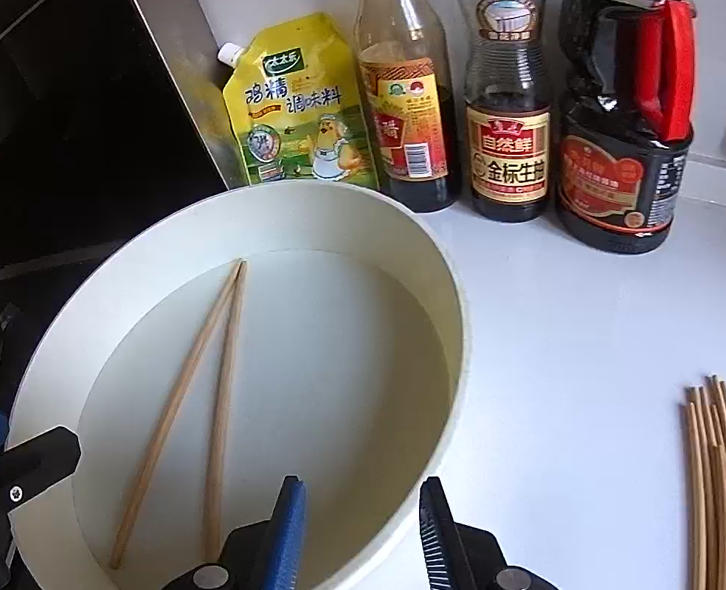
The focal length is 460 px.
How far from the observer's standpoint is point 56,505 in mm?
216

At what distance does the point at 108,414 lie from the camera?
0.906ft

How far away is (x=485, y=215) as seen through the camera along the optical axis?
0.36 meters

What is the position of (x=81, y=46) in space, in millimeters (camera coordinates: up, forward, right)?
(224, 285, -228)

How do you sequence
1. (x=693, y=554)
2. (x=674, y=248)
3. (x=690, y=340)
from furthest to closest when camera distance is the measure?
(x=674, y=248) > (x=690, y=340) > (x=693, y=554)

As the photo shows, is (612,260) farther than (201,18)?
No

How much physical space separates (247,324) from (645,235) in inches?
11.57

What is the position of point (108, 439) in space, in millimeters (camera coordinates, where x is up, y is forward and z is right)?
(-91, 262, -175)

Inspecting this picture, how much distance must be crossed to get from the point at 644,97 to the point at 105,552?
1.434ft

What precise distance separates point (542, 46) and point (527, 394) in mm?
233

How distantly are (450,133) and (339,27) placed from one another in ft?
0.43

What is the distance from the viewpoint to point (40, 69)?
11.92 inches

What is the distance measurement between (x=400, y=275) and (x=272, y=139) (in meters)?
0.20

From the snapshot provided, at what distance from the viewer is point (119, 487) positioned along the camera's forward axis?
234 millimetres

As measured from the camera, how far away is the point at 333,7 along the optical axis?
12.76 inches

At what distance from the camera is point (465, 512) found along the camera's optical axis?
21.0 cm

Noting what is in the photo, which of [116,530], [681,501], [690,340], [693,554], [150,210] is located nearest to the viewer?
[693,554]

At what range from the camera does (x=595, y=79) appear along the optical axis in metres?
0.24

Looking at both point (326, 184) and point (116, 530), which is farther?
point (326, 184)

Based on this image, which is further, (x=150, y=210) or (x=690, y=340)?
(x=150, y=210)

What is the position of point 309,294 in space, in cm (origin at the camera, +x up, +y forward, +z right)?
(0.1, 30.6, -3.6)

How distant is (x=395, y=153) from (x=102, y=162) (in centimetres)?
28.1

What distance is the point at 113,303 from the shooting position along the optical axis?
31.5 centimetres
